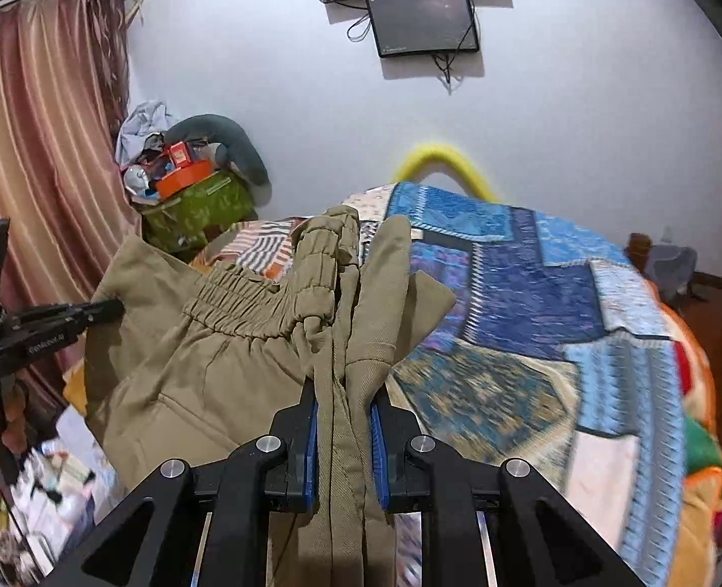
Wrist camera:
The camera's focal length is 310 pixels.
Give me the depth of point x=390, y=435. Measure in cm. Maybe 8.2 cm.
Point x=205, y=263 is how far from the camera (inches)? I'd say 35.4 in.
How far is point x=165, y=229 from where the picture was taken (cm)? The depth is 131.2 cm.
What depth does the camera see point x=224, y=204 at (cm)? That's 139.5 cm.
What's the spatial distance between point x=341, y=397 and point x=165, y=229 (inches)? About 62.6 in.
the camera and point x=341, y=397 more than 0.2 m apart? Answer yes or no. no
